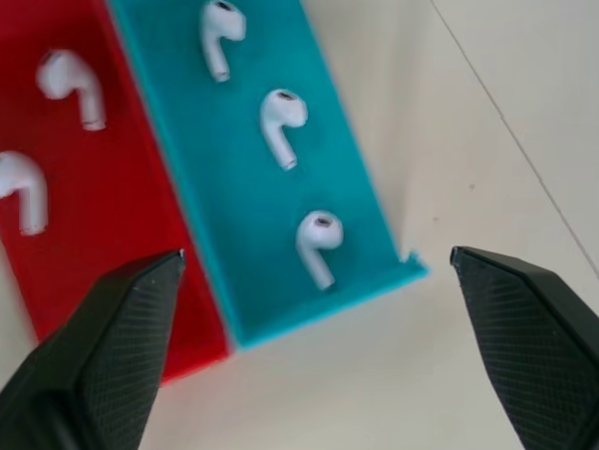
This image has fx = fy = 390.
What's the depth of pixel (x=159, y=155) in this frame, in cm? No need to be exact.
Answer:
21 cm
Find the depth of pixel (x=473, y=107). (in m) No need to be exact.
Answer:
0.23 m
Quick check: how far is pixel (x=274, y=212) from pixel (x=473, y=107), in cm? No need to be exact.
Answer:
13 cm
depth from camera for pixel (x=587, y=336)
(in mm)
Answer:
61 mm
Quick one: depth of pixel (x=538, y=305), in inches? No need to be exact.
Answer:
3 in
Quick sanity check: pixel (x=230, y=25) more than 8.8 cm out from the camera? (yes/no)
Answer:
yes
